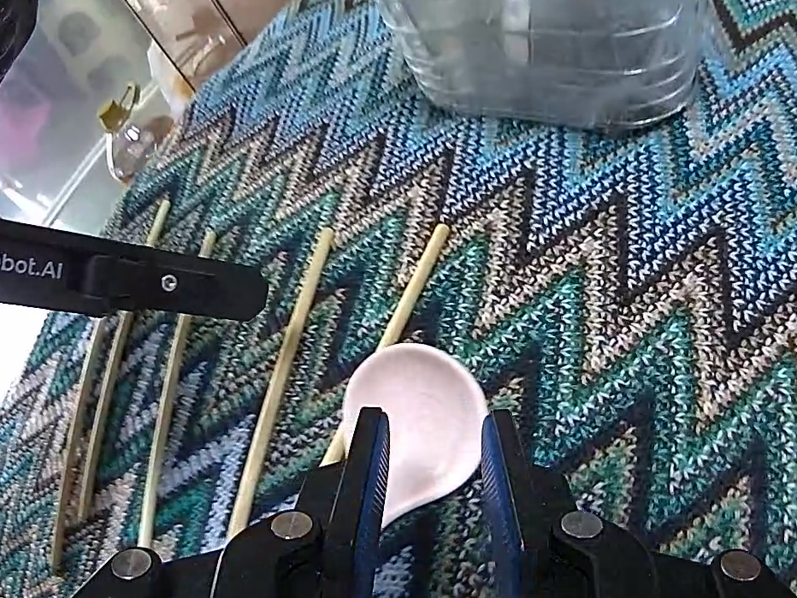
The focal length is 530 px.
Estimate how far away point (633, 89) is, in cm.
18.9
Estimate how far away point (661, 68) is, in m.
0.18
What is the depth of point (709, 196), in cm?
18.2
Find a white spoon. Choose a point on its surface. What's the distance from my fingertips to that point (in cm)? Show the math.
Where the fingertips would meet: at (436, 434), depth ≈ 12.9 cm
White spoon: at (431, 402), depth ≈ 16.1 cm
Ahead = object depth - fingertip depth = 16.1 - 12.9 = 3.2 cm
Right of the fingertips ≈ -0.1 cm
Down from the fingertips ≈ -0.1 cm
Total distance = sqrt(ahead^2 + right^2 + down^2) = sqrt(3.2^2 + (-0.1)^2 + (-0.1)^2) = 3.2 cm
